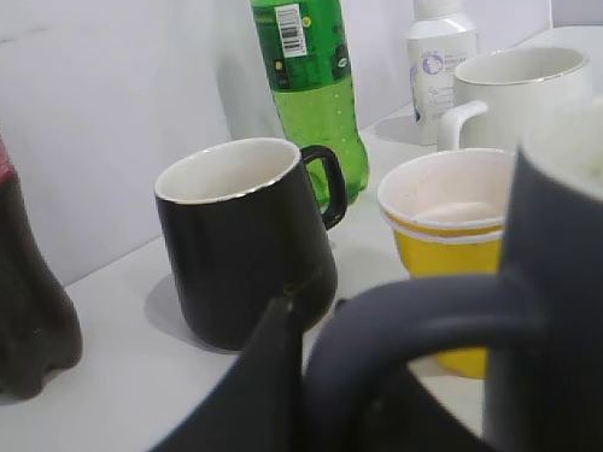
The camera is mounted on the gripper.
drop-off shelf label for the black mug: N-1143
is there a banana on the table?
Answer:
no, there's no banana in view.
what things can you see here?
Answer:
there are some mugs, a yellow cup with a white rim, a green bottle, a small white bottle and a dark object at the left edge.
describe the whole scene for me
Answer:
several cups and bottles stand on a white surface in front of a pale wall. a black mug with a white inside sits near the middle, with other cups to the right and bottles behind. a dark, blurry shape is very close to the camera at the bottom.
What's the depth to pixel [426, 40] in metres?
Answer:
0.487 m
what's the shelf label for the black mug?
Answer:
N-1143
